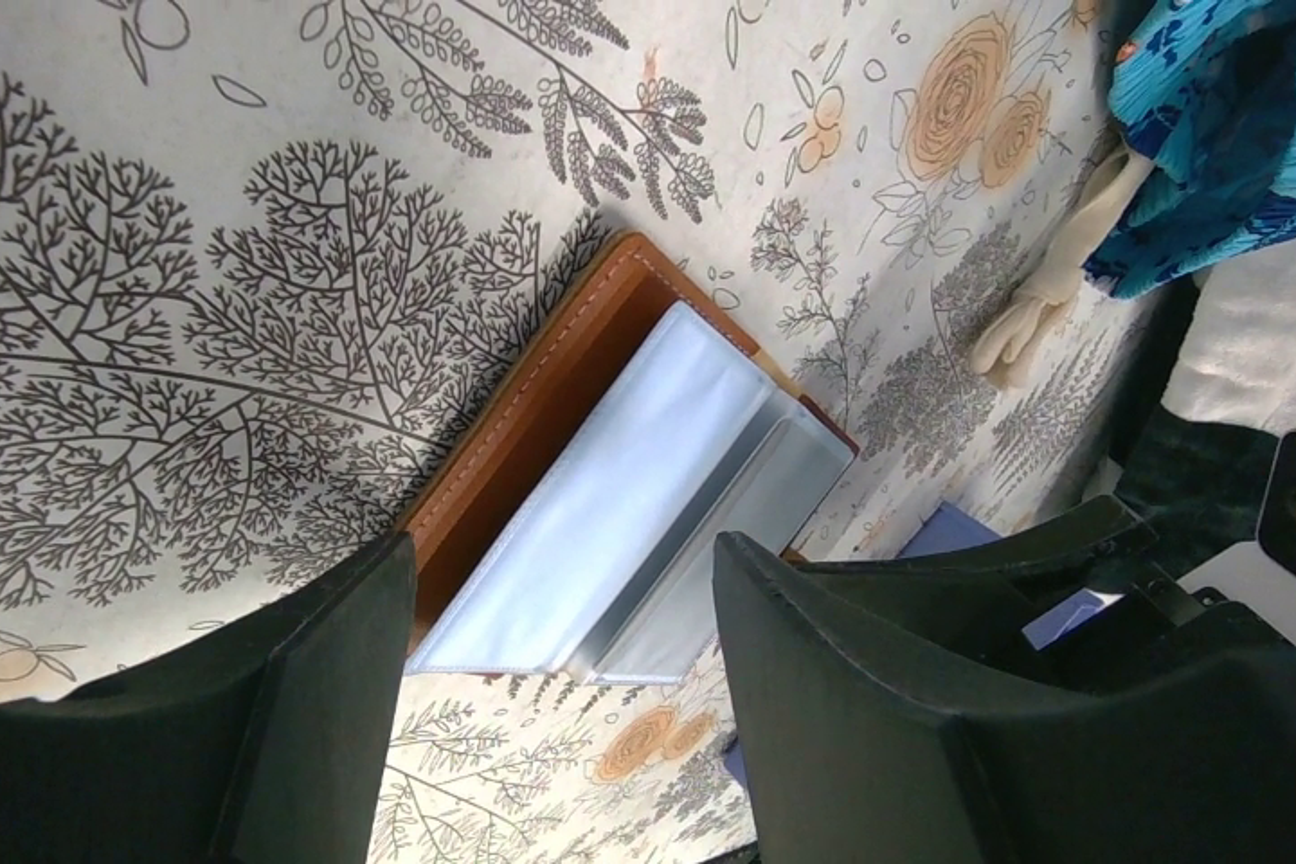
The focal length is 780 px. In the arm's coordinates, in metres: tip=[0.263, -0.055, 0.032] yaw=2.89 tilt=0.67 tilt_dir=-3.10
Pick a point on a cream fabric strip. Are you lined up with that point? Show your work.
Cream fabric strip: pixel (1037, 310)
Spot straight below the gripper: (536, 508)
Gap right in the picture ≈ 0.210 m
Gap up in the picture ≈ -0.027 m, after correcting for the viewing angle (in raw pixels, the point is above the landing spot)
Picture right, in the arm's axes = (cos(yaw), sin(yaw)) = (cos(2.89), sin(2.89)) = (-0.969, 0.249)
Picture up, in the arm's axes = (-sin(yaw), cos(yaw)) = (-0.249, -0.969)
Move = gap right × picture right + gap up × picture up = 0.210 × (-0.969, 0.249) + (-0.027) × (-0.249, -0.969) = (-0.197, 0.078) m
Target = tip + move = (0.263, -0.055) + (-0.197, 0.078) = (0.066, 0.023) m
Length of the move = √((-0.197)² + 0.078²) = 0.212 m
Lined up (within 0.02 m)? 0.212 ≥ 0.02, so no
